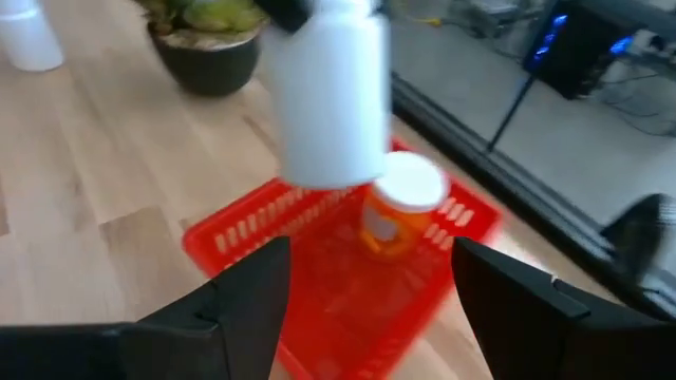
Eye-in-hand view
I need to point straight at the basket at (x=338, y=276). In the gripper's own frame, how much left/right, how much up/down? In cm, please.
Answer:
You'd move 1.5 centimetres to the left and 7.6 centimetres down.
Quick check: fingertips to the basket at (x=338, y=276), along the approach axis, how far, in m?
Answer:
0.093 metres forward.
